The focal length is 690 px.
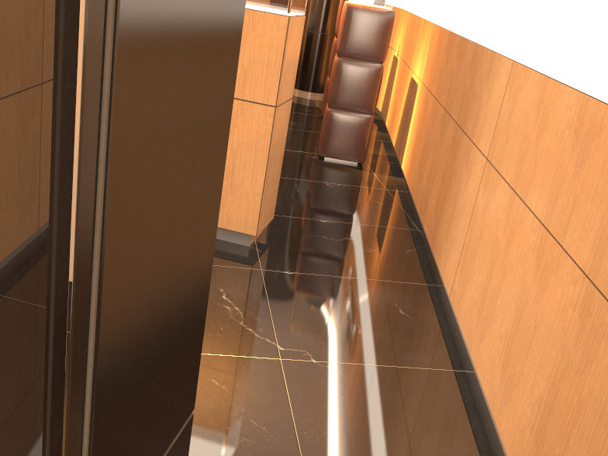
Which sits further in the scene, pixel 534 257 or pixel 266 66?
pixel 266 66

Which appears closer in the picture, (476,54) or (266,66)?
(266,66)

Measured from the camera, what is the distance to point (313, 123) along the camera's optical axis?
846 cm

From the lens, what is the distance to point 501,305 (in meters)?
3.03

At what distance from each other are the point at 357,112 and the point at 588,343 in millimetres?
4804

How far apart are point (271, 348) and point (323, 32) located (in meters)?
7.24

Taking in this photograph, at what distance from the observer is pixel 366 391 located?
3094 millimetres

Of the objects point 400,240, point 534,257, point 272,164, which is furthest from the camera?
point 400,240

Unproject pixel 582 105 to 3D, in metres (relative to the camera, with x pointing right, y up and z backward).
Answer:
(1.01, 0.44, -2.52)

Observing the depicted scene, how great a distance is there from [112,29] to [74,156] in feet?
0.41

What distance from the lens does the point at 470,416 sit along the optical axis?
9.98 feet

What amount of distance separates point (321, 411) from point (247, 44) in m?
2.18

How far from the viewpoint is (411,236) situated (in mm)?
5153

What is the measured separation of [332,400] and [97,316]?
92.7 inches

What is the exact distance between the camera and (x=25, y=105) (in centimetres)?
53

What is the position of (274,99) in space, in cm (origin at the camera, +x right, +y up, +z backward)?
(-17, 75, -406)

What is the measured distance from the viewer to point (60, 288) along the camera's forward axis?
0.68 meters

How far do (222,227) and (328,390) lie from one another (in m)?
1.66

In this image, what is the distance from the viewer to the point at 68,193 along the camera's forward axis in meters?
0.66

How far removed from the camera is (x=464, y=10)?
4992 millimetres

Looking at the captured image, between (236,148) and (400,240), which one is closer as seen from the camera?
(236,148)

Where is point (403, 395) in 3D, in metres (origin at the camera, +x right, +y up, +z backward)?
(0.45, -0.76, -3.11)

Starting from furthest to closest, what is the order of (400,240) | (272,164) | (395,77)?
1. (395,77)
2. (400,240)
3. (272,164)
